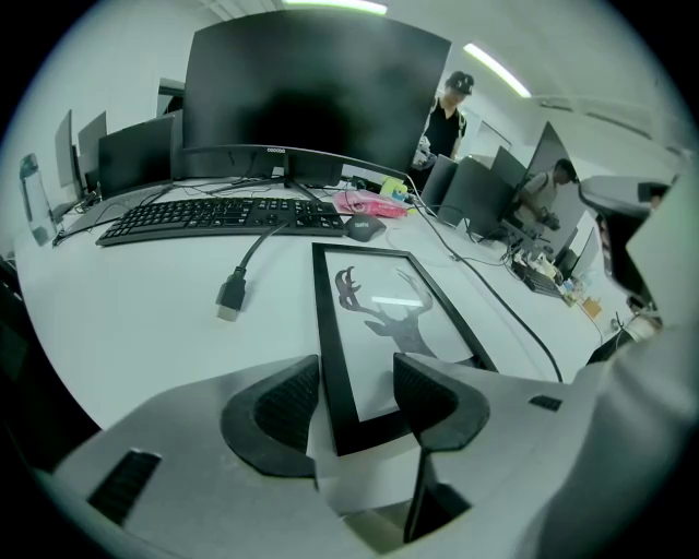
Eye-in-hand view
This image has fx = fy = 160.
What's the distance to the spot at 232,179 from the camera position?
roughly 38.1 cm
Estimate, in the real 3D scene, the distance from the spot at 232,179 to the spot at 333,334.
roughly 54.6 cm
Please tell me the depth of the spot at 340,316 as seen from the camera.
roughly 13.9 cm
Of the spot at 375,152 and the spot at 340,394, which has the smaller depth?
the spot at 340,394
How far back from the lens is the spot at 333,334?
roughly 12.0 cm
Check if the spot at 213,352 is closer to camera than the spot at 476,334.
yep
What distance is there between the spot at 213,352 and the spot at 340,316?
roughly 10.1 cm
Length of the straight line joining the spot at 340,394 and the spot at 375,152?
roughly 40.4 cm
